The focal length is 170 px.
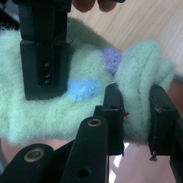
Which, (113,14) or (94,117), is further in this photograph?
(113,14)

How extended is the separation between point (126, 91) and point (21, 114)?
6.0 cm

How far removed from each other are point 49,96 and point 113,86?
3.7cm

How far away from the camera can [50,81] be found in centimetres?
9.4

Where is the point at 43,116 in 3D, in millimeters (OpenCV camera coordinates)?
(-26, 14, 98)

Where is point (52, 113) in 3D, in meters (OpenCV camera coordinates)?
(-0.021, 0.013, 0.098)

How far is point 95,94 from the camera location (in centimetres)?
9.8

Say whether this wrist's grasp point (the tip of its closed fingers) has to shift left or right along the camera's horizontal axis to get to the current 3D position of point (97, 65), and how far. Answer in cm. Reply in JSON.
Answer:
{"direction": "left", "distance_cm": 2.4}

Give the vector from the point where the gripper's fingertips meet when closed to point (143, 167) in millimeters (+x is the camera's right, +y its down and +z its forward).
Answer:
(40, 91, 95)

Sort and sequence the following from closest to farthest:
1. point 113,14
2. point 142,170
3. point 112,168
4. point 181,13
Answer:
point 142,170 → point 112,168 → point 181,13 → point 113,14

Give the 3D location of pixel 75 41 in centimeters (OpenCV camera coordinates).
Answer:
(-1.0, -3.4, 11.6)

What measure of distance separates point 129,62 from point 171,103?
0.034 meters

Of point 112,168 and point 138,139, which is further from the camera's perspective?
point 112,168

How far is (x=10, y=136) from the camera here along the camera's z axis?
0.321 feet

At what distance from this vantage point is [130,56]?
0.314 feet

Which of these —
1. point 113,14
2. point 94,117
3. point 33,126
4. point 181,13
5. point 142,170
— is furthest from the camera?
point 113,14

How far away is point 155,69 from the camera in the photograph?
3.60 inches

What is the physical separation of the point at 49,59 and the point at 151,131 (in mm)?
62

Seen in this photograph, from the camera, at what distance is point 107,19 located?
0.350m

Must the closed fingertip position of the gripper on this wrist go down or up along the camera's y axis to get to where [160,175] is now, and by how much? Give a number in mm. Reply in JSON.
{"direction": "down", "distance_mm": 95}

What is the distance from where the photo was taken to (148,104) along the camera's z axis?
86 mm

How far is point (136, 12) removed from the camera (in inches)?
12.21

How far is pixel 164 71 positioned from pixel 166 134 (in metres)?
0.043

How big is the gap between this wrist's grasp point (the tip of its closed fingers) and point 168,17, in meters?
0.229

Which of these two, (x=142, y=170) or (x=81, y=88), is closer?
(x=81, y=88)

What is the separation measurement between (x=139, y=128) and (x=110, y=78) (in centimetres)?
3.5

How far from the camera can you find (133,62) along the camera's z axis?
9.1 centimetres
